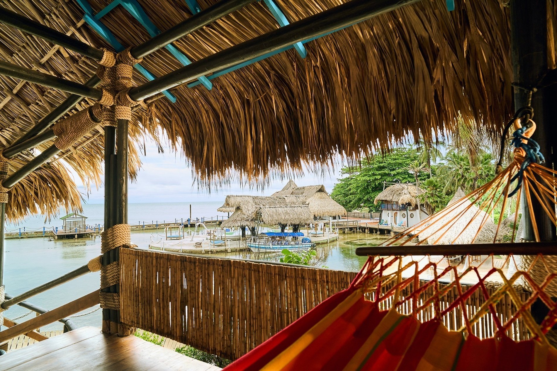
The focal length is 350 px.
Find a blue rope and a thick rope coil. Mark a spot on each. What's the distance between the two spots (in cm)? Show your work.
Blue rope: pixel (529, 157), depth ≈ 114.4 cm
Thick rope coil: pixel (75, 127), depth ≈ 250.3 cm
Offset across the image ≈ 230.7 cm
Depth offset = 250.3 − 114.4 = 135.9 cm
Straight-line distance = √(offset across the image² + depth offset²) = √(230.7² + 135.9²) = 267.8 cm
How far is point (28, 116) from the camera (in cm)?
337.8
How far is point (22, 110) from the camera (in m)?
3.30
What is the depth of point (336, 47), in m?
2.00
